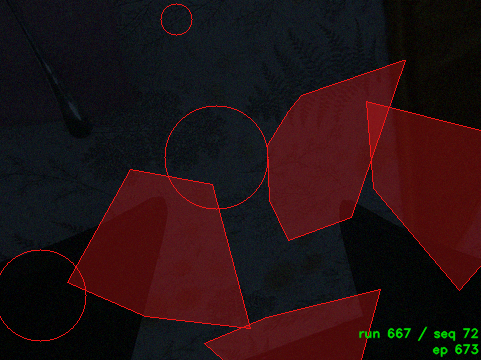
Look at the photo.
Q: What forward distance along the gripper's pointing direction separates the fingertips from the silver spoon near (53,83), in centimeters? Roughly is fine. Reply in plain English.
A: To be level with the silver spoon near (53,83), the gripper must still advance 11 centimetres.
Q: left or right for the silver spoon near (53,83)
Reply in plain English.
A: With respect to the fingers, the silver spoon near (53,83) is located on the left.
